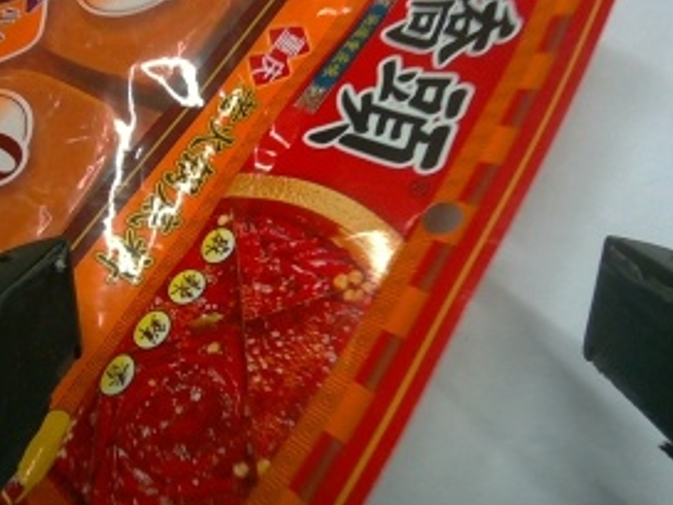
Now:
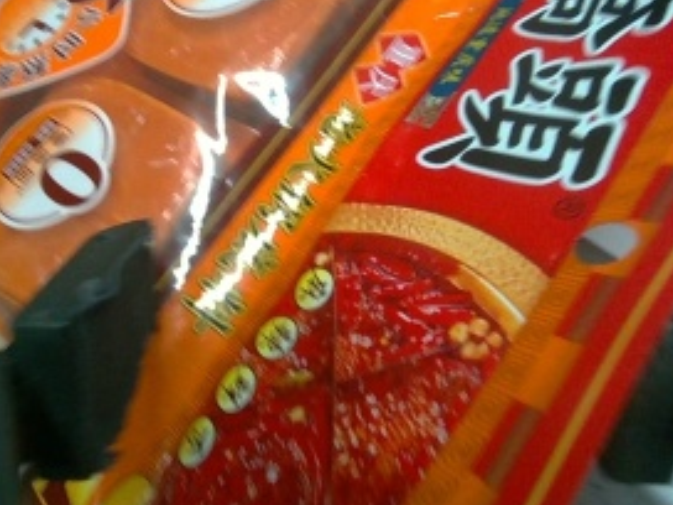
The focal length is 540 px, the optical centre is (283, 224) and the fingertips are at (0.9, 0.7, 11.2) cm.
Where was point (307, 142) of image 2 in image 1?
[208, 119]
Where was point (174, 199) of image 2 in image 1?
[89, 170]
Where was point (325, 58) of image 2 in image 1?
[222, 48]
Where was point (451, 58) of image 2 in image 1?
[331, 54]
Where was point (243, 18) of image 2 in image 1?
[150, 16]
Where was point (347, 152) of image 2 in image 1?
[243, 127]
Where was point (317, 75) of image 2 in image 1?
[216, 63]
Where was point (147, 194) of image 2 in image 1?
[63, 167]
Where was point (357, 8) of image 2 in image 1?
[250, 6]
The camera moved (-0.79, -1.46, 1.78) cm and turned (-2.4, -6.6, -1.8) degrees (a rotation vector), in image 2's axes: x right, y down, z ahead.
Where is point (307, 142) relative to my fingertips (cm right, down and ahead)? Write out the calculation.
Same point in image 1: (208, 119)
Lens distortion: small
Without the rotation = (208, 119) rotated by (2.4, 6.6, 1.8) degrees = (274, 95)
Shift in y = 95 - 142 = -47 px
Pixels from centre = 95 - 224 = -129 px
Depth = (focal length * move down - pixels from centre * move ahead) / shift = (540 * (-1.46) - (-129) * 1.78) / (-47) = (-788.4 - (-229.62)) / (-47) = -558.78 / (-47) = 11.9 cm
Right of the camera = (x - centre x) * depth / focal length = (307 - 283) * 11.9 / 540 = 0.5 cm
Down from the camera = (y - centre y) * depth / focal length = (142 - 224) * 11.9 / 540 = -1.8 cm
Offset = (right, down, depth) - fingertips = (0.5, -1.8, 11.9) - (0.9, 0.7, 11.2) = (-0.4, -2.5, 0.7) cm
Would the fingertips close on that exact spot? no
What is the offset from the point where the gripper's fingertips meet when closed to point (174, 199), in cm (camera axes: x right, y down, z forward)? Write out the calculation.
Same point in image 1: (89, 170)
Lens distortion: small
Without the rotation = (89, 170) rotated by (2.4, 6.6, 1.8) degrees = (158, 144)
Shift in y = 144 - 199 = -55 px
Pixels from centre = 144 - 224 = -80 px
Depth = (focal length * move down - pixels from centre * move ahead) / shift = (540 * (-1.46) - (-80) * 1.78) / (-55) = (-788.4 - (-142.4)) / (-55) = -646 / (-55) = 11.7 cm
Right of the camera = (x - centre x) * depth / focal length = (174 - 283) * 11.7 / 540 = -2.4 cm
Down from the camera = (y - centre y) * depth / focal length = (199 - 224) * 11.7 / 540 = -0.5 cm
Offset = (right, down, depth) - fingertips = (-2.4, -0.5, 11.7) - (0.9, 0.7, 11.2) = (-3.3, -1.2, 0.5) cm
Would the fingertips close on that exact spot? maybe
